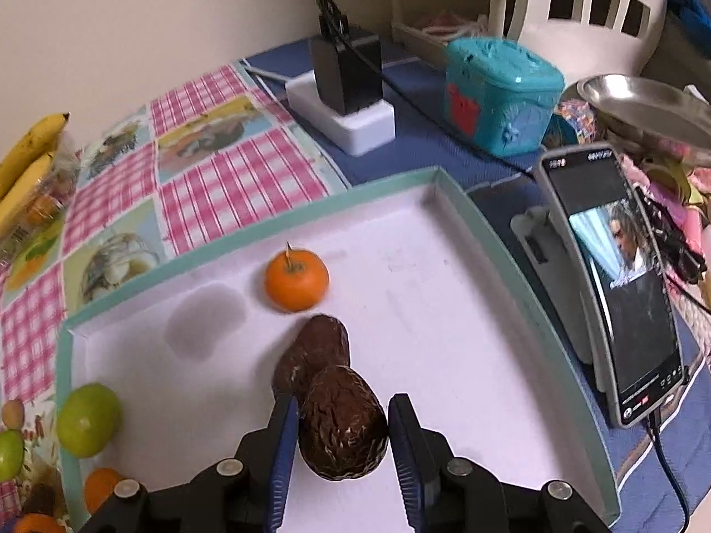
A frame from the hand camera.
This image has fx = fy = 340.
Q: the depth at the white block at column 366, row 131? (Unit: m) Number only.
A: 0.232
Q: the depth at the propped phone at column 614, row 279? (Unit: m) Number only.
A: 0.136
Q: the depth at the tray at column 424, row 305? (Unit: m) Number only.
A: 0.187
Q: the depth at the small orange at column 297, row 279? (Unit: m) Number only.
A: 0.171
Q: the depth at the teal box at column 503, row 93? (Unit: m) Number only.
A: 0.172
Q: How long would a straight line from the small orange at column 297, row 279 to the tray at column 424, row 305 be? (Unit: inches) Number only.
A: 2.8
